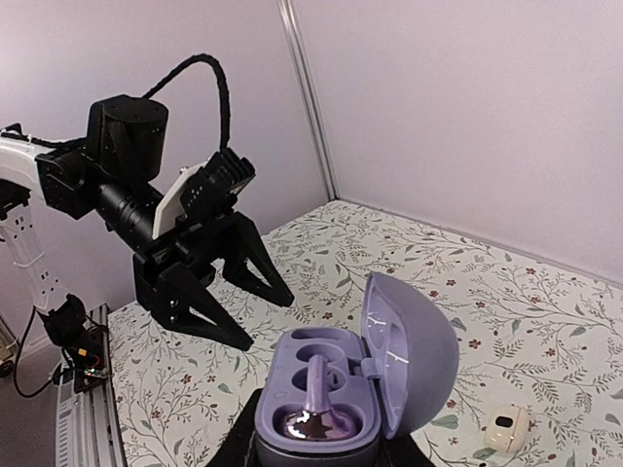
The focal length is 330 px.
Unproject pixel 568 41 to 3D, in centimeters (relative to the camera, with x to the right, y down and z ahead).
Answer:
(36.8, -27.4, 32.3)

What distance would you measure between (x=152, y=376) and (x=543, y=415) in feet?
1.847

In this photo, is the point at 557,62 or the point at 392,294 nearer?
the point at 392,294

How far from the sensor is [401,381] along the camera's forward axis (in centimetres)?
6.4

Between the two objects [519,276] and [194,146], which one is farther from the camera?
[194,146]

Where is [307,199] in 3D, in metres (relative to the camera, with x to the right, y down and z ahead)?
(-0.016, -0.096, 1.001)

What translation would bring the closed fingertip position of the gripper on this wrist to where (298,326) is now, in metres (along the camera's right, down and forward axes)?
(-0.024, 0.100, 0.428)

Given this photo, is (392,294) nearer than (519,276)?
Yes

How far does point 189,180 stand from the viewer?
0.202 m

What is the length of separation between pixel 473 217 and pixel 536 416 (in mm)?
430

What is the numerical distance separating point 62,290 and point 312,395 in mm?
604

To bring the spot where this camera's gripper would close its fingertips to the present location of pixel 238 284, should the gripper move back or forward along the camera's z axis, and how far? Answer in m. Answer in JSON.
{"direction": "forward", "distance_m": 0.200}

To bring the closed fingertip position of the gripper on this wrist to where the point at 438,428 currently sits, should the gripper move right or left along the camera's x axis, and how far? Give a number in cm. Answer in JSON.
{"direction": "right", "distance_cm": 13.7}

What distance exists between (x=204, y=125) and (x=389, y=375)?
2.694ft

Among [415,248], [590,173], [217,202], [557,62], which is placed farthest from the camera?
[415,248]

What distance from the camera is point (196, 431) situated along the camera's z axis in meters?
0.365

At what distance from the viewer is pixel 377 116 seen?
2.401 feet

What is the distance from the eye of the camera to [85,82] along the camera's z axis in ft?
1.917

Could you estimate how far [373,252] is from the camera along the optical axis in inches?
26.29

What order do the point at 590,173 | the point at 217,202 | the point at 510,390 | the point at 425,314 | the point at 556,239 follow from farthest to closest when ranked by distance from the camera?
the point at 556,239 → the point at 590,173 → the point at 510,390 → the point at 217,202 → the point at 425,314

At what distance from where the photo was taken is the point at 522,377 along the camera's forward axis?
319mm

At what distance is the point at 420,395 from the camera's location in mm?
61

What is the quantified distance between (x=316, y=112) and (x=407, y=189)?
0.360 meters

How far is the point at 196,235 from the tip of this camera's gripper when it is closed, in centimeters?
18.3

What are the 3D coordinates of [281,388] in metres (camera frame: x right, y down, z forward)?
(-0.007, 0.037, 0.071)

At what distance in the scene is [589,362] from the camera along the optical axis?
29.3 centimetres

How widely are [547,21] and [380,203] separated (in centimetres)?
59.8
